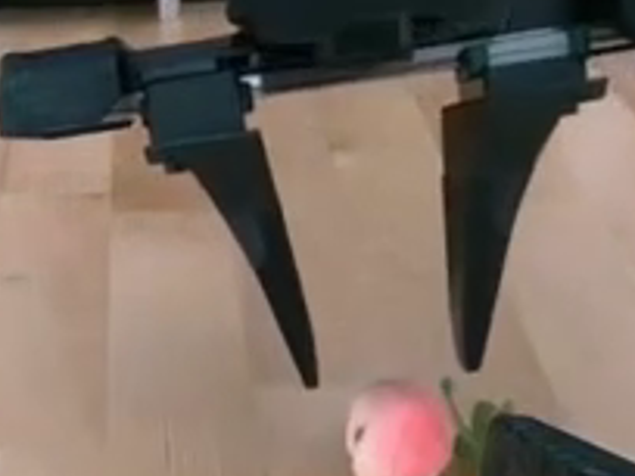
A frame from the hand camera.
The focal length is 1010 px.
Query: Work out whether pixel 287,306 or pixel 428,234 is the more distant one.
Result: Pixel 428,234, I'd say.
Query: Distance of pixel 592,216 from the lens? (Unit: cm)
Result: I'd estimate 42.4 centimeters.
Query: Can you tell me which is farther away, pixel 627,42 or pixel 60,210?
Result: That would be pixel 60,210.
